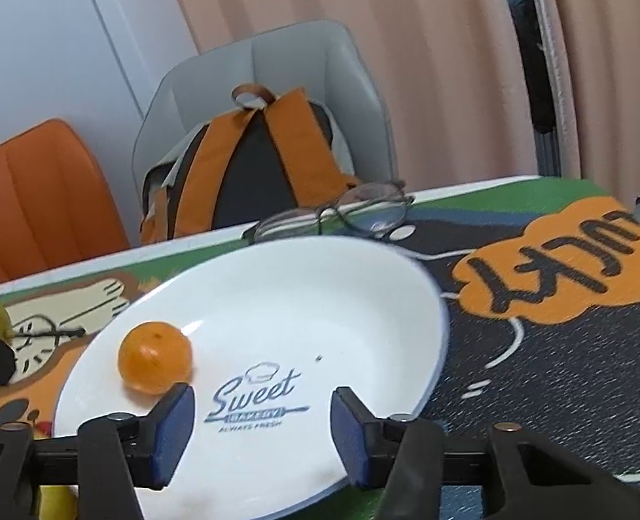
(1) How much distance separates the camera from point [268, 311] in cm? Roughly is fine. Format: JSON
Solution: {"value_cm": 29}
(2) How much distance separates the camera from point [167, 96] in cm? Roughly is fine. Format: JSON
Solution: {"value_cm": 82}
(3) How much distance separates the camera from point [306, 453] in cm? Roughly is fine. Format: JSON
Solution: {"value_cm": 20}
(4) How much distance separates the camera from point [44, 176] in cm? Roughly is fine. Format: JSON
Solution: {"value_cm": 97}
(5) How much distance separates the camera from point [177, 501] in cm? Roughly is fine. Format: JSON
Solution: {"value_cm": 19}
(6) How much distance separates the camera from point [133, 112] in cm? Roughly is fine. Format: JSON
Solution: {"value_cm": 101}
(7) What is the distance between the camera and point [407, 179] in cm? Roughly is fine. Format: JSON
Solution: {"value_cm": 150}
